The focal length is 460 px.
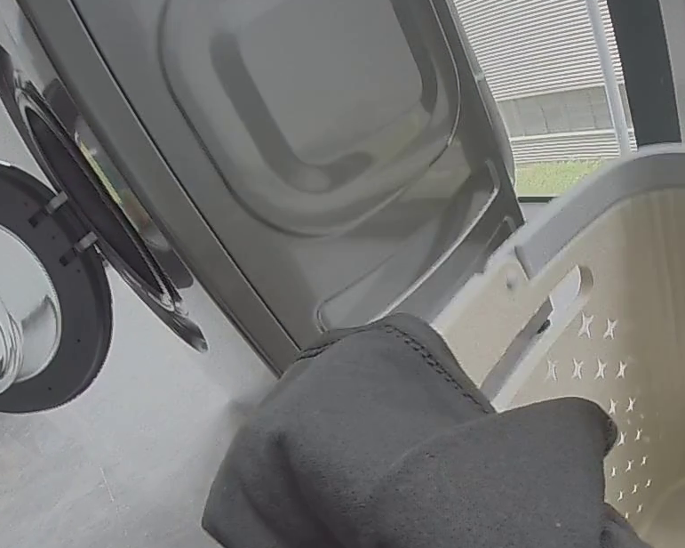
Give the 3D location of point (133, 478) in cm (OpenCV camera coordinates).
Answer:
(-49.2, 43.1, 98.5)

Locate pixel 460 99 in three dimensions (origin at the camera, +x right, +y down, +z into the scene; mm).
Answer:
(126, -204, 514)

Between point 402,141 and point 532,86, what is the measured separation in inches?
16.75

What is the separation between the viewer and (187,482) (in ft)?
2.810

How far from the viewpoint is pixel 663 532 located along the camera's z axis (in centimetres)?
32.3

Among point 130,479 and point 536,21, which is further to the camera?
point 130,479

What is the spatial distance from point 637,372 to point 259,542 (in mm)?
293

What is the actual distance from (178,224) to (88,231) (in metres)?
0.497

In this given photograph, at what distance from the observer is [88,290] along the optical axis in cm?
76.5

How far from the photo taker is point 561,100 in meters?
0.715

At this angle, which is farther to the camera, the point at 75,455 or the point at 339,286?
the point at 75,455

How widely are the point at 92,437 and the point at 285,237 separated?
1225 millimetres

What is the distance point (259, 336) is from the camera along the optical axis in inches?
15.78

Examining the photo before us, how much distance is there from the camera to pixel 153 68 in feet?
1.098

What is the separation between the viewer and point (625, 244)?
25.0 cm

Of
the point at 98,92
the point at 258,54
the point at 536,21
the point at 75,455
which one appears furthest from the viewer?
the point at 75,455

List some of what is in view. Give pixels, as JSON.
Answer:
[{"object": "garment", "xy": [441, 517]}]

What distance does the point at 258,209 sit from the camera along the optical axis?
39.1cm
